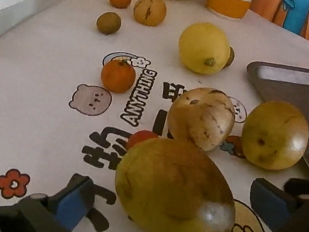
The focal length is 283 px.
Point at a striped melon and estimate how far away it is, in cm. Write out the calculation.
Location: (202, 117)
Opposite edges: (172, 104), (231, 129)
Span in the image = sqrt((231 - 172)**2 + (129 - 104)**2) = 64 px
Physical span ~ 4.5 cm
Distance = focal length * physical span / span in the image = 283 * 4.5 / 64 = 19.9 cm
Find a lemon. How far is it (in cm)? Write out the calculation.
Location: (204, 48)
Opposite edges: (178, 48), (231, 48)
Span in the image = 231 - 178 = 53 px
Physical span ~ 5.6 cm
Distance = focal length * physical span / span in the image = 283 * 5.6 / 53 = 29.9 cm
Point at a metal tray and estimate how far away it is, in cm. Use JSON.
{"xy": [303, 81], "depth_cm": 36.8}
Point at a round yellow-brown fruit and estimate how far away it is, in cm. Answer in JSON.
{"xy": [274, 134], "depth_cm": 19.4}
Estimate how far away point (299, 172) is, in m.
0.226
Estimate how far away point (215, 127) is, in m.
0.186
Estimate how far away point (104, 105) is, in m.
0.221
